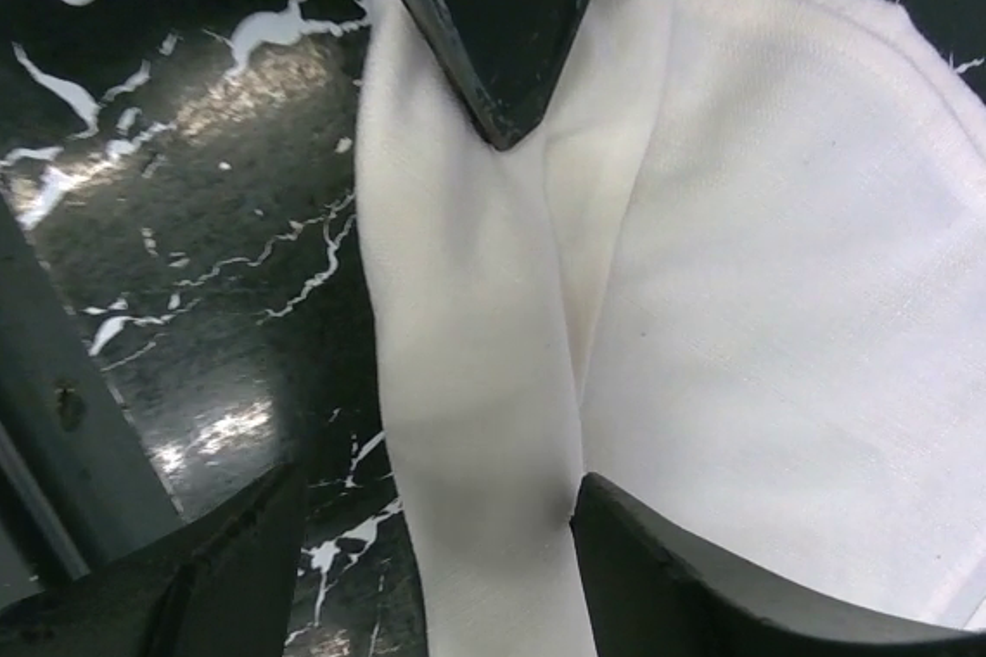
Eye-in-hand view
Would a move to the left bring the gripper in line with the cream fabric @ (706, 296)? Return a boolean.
false
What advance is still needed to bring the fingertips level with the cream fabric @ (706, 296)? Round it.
0.06 meters
